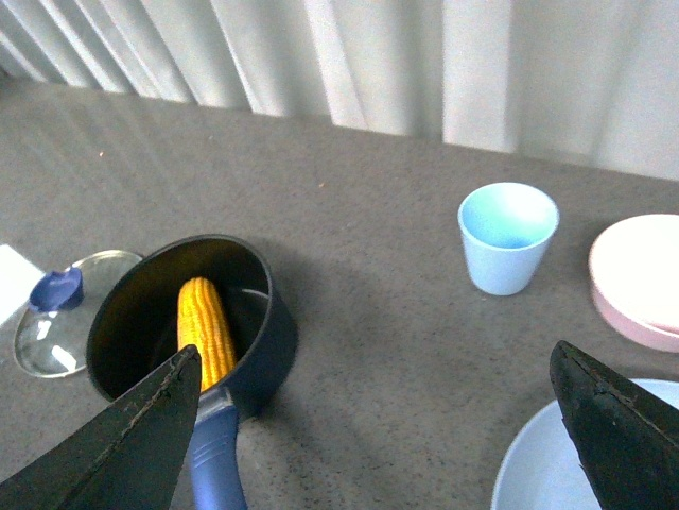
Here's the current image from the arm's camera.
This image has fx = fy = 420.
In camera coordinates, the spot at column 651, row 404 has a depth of 3 inches.
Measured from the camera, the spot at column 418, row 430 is 13 inches away.
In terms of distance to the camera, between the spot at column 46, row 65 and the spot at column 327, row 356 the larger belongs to the spot at column 46, row 65.
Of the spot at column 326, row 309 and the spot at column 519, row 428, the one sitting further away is the spot at column 326, row 309.
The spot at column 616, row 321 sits 13 inches from the camera.
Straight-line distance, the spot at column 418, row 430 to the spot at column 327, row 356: 4 inches.
